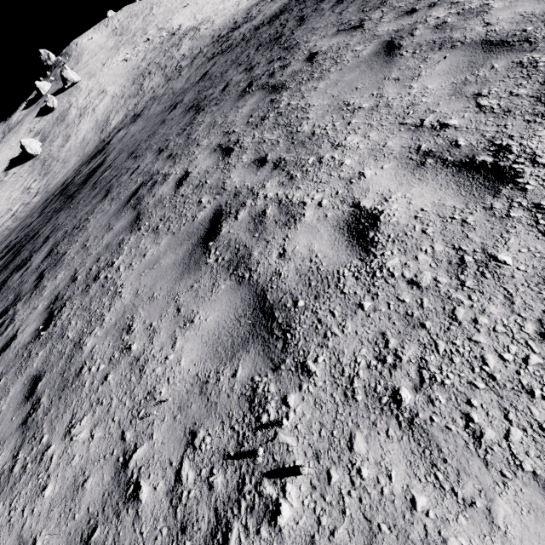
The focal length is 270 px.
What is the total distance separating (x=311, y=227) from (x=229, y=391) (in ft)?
5.37

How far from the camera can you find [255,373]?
6.58 ft

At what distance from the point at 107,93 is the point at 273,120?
46.3m

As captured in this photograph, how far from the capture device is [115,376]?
2.67m

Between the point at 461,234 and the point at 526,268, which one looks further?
the point at 461,234

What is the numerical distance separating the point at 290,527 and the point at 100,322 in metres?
3.09

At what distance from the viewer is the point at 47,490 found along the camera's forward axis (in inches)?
87.2

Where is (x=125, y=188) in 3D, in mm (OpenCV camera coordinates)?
(-3978, -2271, 7379)

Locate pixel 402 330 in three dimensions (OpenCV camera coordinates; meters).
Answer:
(0.83, 0.37, 1.73)

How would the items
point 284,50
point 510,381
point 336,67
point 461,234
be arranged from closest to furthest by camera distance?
point 510,381 → point 461,234 → point 336,67 → point 284,50

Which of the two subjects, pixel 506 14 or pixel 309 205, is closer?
pixel 309 205

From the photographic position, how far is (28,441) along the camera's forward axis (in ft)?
8.76

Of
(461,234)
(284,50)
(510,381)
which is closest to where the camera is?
(510,381)

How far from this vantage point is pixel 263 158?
4.11 m

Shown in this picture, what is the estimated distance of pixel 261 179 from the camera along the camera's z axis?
12.2 ft

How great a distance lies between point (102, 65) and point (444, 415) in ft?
212

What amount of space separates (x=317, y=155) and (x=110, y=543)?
398 cm

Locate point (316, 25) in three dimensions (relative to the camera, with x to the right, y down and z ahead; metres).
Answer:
(1.24, -6.99, 7.72)

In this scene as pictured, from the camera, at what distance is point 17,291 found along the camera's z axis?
6.42 meters

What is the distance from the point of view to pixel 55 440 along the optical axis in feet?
8.23

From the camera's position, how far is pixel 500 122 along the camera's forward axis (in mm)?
2471

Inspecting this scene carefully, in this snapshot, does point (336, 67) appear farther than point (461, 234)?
Yes

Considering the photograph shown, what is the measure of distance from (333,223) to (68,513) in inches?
122
